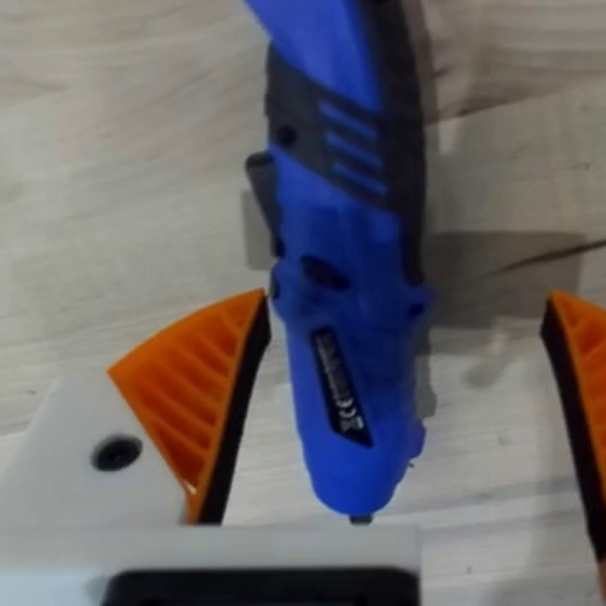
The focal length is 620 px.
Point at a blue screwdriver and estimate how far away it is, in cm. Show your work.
Pixel: (342, 288)
Edges: (275, 262), (421, 259)
Apparent size = sqrt((421 - 275)^2 + (262 - 259)^2) = 146 px
Real size: about 5.0 cm
Depth = focal length * real size / apparent size = 620 * 5.0 / 146 = 21.2 cm
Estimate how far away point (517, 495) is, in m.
0.297
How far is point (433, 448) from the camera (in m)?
0.288
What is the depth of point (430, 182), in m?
0.228
